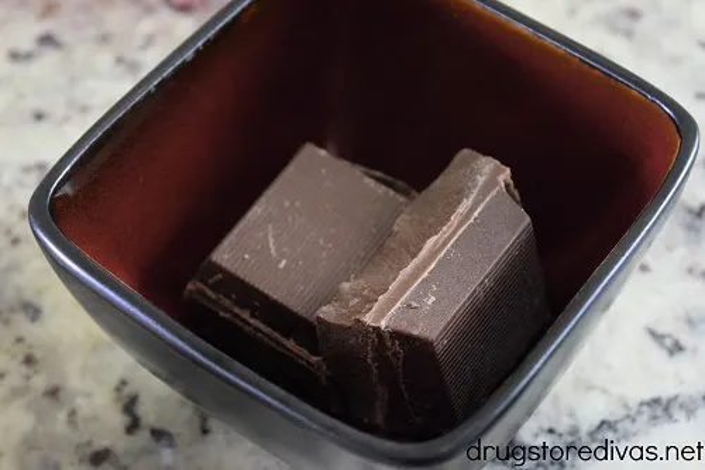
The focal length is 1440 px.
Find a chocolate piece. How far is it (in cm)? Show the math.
Location: (439, 305)
Edges: (371, 426), (509, 175)
Apparent size = √((509 - 371)² + (426 - 175)²) = 286 px
Physical size ≈ 4.0 cm
Distance = focal length · physical size / apparent size = 1440 · 4.0 / 286 = 20.1 cm
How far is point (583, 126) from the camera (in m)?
0.22
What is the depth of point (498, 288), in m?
0.20
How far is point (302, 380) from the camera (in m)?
0.22
